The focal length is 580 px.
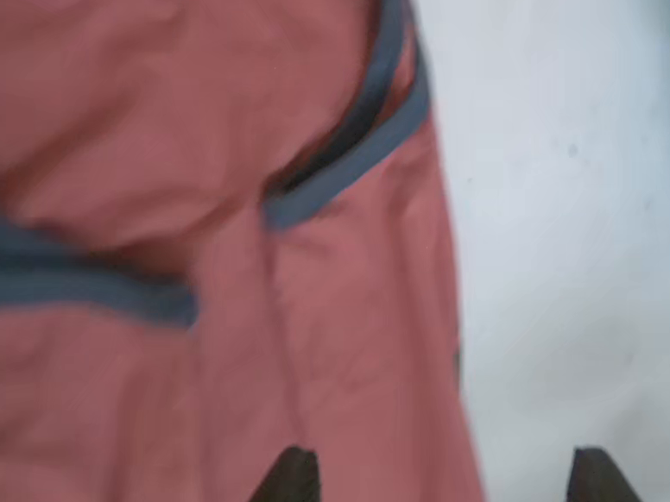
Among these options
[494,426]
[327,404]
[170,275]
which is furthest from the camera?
[494,426]

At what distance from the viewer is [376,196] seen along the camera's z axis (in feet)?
1.042

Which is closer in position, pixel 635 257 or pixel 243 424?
pixel 243 424

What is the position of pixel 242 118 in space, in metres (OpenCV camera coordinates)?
(-0.043, -0.061, 0.286)

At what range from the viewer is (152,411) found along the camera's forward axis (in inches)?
11.15

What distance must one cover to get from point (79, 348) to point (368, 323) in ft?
0.432

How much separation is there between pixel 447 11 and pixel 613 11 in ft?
0.508

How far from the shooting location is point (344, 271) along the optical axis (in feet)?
1.032

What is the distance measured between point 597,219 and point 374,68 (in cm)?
20.1

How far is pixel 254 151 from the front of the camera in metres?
0.290

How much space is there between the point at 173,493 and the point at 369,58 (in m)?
0.214

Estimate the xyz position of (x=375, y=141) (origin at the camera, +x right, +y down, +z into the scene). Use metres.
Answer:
(0.022, -0.054, 0.299)

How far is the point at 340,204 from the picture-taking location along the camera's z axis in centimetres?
31.0

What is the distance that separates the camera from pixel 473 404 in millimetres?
356

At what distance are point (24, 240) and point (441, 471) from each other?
0.780ft

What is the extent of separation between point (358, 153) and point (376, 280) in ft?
0.221

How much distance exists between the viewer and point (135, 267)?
275 millimetres

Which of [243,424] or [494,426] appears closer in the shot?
[243,424]

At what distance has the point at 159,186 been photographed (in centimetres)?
27.5

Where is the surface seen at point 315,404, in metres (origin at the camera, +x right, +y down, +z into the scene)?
(-0.006, 0.070, 0.313)

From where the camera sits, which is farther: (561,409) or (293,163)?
(561,409)

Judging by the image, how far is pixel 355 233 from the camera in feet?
1.033

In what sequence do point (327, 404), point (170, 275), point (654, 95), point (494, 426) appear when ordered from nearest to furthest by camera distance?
point (170, 275)
point (327, 404)
point (494, 426)
point (654, 95)
